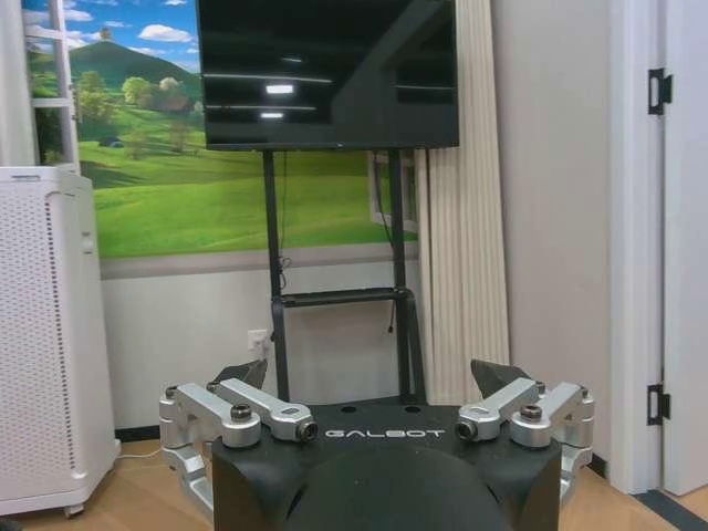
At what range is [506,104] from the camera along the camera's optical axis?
5.885ft

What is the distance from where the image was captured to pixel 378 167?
6.195ft

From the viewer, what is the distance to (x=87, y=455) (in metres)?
1.339

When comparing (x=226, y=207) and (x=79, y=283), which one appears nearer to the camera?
(x=79, y=283)

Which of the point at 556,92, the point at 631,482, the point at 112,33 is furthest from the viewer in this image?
the point at 112,33

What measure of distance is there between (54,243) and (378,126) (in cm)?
114.1

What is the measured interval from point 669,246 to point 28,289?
1.857m

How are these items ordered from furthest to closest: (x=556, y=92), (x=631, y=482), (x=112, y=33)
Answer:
(x=112, y=33), (x=556, y=92), (x=631, y=482)

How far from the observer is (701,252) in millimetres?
1257

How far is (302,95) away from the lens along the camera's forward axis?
61.94 inches

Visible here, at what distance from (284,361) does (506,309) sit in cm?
98.3

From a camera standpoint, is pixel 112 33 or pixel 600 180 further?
pixel 112 33

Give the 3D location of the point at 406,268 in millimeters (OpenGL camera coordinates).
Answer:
(260, 5, -1943)

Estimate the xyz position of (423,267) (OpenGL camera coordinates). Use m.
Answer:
(0.314, 0.009, -1.825)

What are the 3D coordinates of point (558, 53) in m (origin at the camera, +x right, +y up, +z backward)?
(0.724, 0.746, -1.480)

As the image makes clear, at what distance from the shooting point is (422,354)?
5.616 feet

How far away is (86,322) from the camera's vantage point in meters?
1.383

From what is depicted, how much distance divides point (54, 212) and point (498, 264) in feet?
5.319

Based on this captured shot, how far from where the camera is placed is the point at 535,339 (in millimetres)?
1738

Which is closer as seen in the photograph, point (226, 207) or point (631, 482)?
point (631, 482)

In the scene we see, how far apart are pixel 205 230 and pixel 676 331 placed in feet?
5.537

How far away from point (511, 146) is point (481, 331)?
2.589ft

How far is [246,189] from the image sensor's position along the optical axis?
1.810 meters
